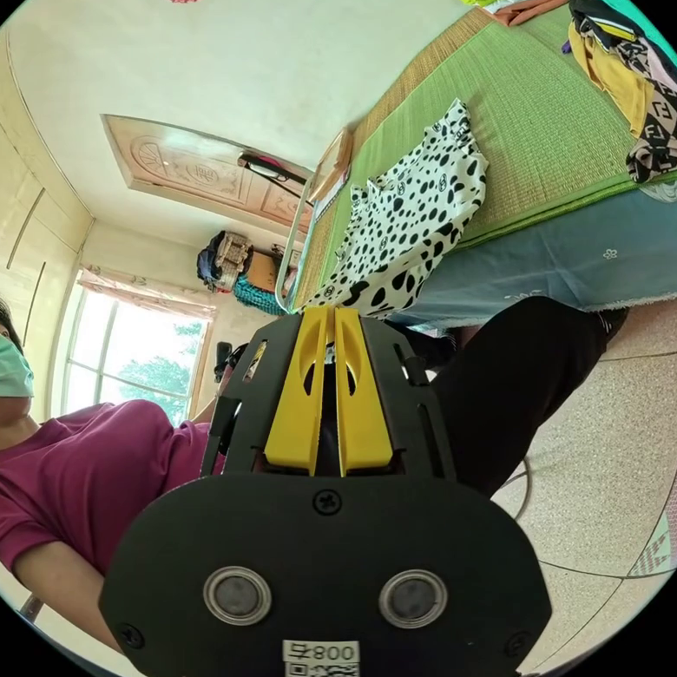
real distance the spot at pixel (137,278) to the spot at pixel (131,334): 2.7 ft
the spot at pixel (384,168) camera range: 2.2 ft
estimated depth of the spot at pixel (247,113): 3.1 ft
